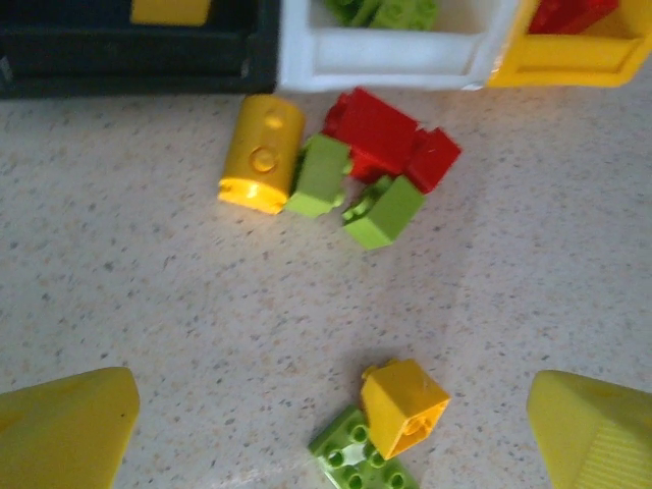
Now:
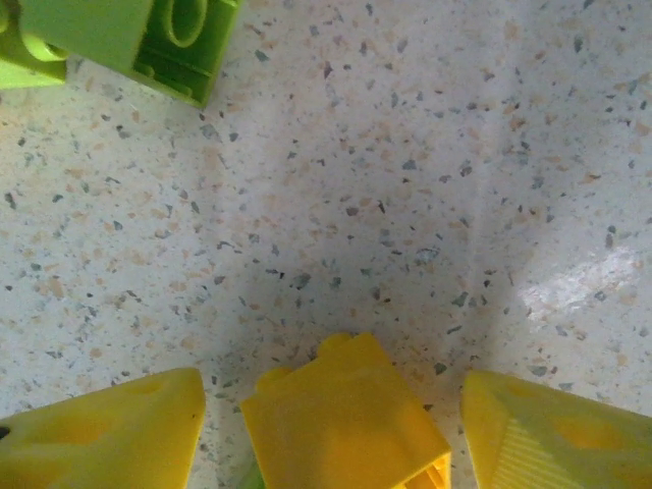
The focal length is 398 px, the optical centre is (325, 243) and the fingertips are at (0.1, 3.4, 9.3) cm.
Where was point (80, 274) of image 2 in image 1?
[286, 301]
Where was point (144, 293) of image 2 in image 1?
[313, 318]
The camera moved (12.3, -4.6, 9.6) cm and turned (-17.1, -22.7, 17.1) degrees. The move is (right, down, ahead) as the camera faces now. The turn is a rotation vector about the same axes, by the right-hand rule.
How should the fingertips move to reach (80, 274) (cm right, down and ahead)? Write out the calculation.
Same point in image 1: (286, 301)
Lens distortion: small
Without the rotation = (286, 301) rotated by (17.1, 22.7, -17.1) degrees = (448, 166)
Disparity in x = 448 − 80 = 368 px
Pixels from centre = 448 − 325 = 123 px
Depth = (focal length × move right − pixels from centre × move ahead) ÷ disparity = (398 × 12.3 − 123 × 9.6) ÷ 368 = (4895.4 − 1180.8) ÷ 368 = 3714.6 ÷ 368 = 10.1 cm
Right of the camera = (x − centre x) × depth ÷ focal length = (80 − 325) × 10.1 ÷ 398 = -6.2 cm
Down from the camera = (y − centre y) × depth ÷ focal length = (274 − 243) × 10.1 ÷ 398 = 0.8 cm
Offset = (right, down, depth) − fingertips = (-6.2, 0.8, 10.1) − (0.1, 3.4, 9.3) = (-6.3, -2.6, 0.8) cm
Between the fingers? no
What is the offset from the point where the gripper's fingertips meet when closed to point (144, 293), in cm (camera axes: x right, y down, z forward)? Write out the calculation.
Same point in image 1: (313, 318)
Lens distortion: small
Without the rotation = (313, 318) rotated by (17.1, 22.7, -17.1) degrees = (482, 175)
Disparity in x = 482 − 144 = 338 px
Pixels from centre = 482 − 325 = 157 px
Depth = (focal length × move right − pixels from centre × move ahead) ÷ disparity = (398 × 12.3 − 157 × 9.6) ÷ 338 = (4895.4 − 1507.2) ÷ 338 = 3388.2 ÷ 338 = 10.0 cm
Right of the camera = (x − centre x) × depth ÷ focal length = (144 − 325) × 10.0 ÷ 398 = -4.5 cm
Down from the camera = (y − centre y) × depth ÷ focal length = (293 − 243) × 10.0 ÷ 398 = 1.3 cm
Offset = (right, down, depth) − fingertips = (-4.5, 1.3, 10.0) − (0.1, 3.4, 9.3) = (-4.6, -2.1, 0.7) cm
Between the fingers? no
